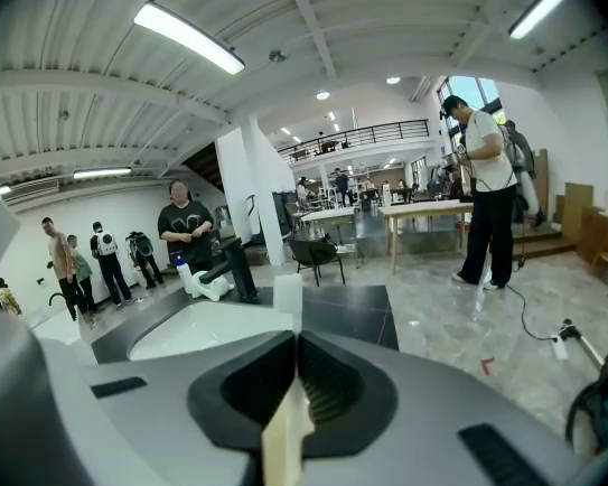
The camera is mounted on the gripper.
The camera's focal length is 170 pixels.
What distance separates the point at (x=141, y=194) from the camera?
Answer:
315 cm.
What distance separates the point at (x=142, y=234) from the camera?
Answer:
216 cm.
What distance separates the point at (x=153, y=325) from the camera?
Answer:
37 cm.
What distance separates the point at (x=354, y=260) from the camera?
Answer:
238 cm.
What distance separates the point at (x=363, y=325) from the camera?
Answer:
29 cm.
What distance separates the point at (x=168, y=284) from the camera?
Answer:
287 cm.
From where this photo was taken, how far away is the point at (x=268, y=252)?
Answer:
289 cm.
